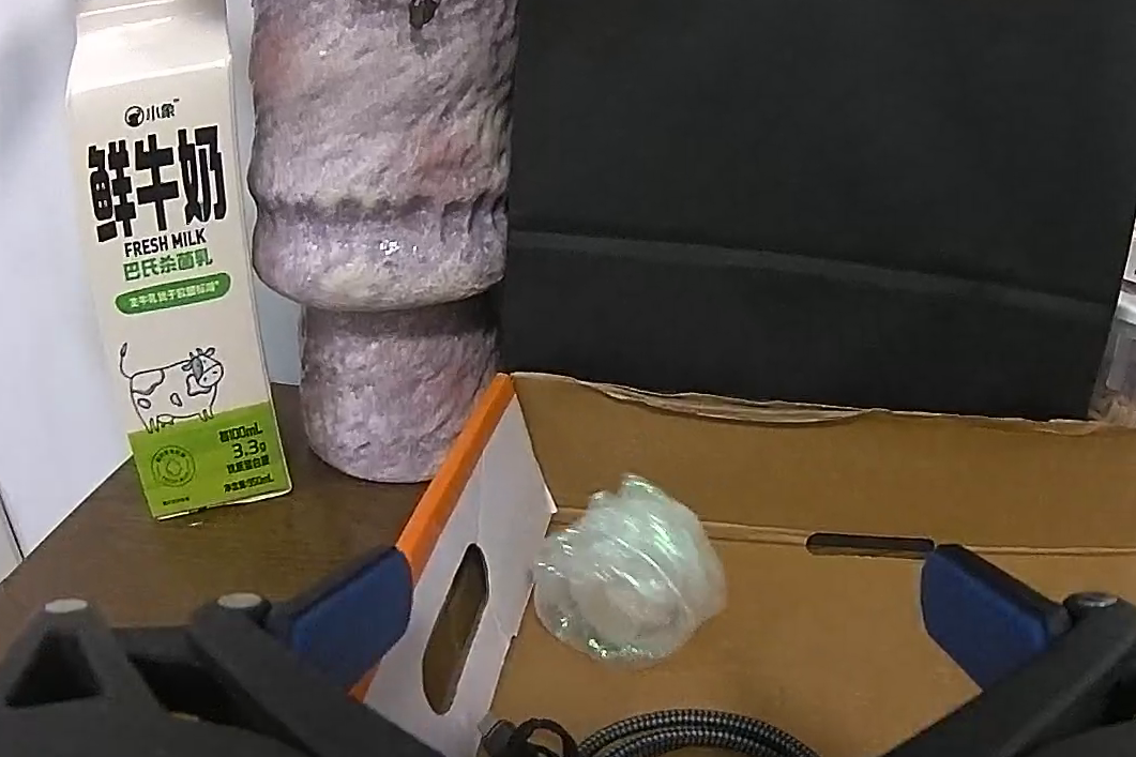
If you need the longer item, which of the black paper bag at pixel (x=833, y=92) or the shiny plastic wad should you not choose?
=> the shiny plastic wad
If the black paper bag at pixel (x=833, y=92) were set centered on the shiny plastic wad, would some of the shiny plastic wad still show around it when seen from above?
=> no
